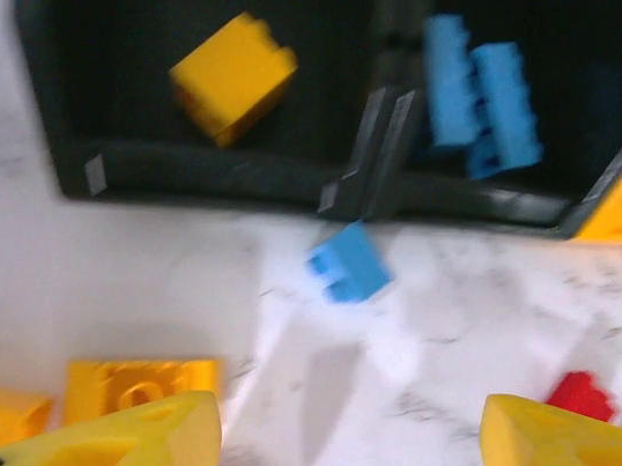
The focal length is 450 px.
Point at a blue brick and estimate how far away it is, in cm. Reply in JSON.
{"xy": [346, 263], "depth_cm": 19.9}
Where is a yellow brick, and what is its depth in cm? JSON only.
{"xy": [236, 75], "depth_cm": 18.9}
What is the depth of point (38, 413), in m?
0.173
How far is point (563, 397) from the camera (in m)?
0.253
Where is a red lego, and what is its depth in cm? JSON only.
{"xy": [577, 393], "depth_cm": 25.0}
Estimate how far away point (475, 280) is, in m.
0.254
